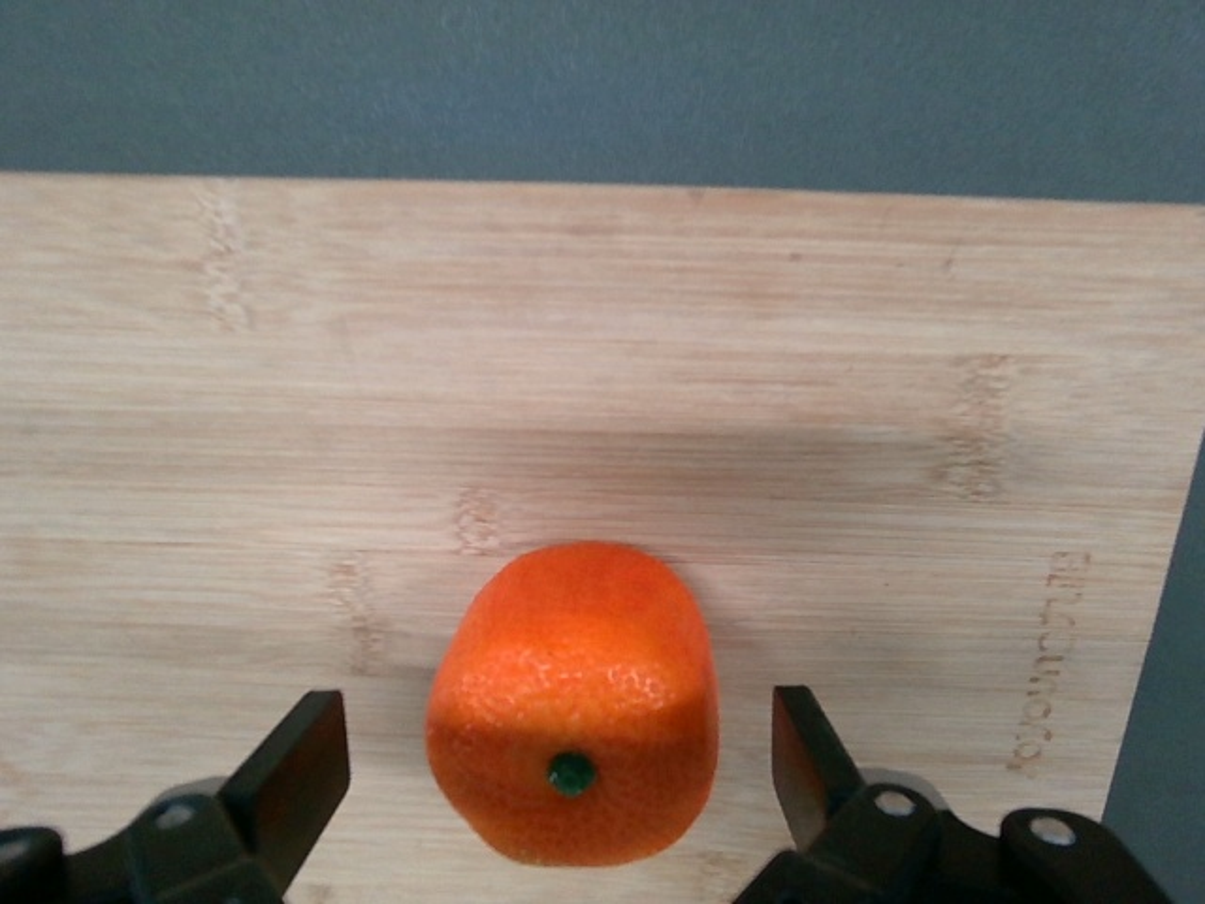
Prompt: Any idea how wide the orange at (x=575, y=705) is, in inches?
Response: 2.4

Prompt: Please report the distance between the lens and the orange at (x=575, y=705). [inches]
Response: 5.6

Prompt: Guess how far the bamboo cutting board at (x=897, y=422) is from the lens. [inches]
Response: 7.0

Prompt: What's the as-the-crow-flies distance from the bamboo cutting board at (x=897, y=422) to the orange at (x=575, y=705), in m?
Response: 0.103

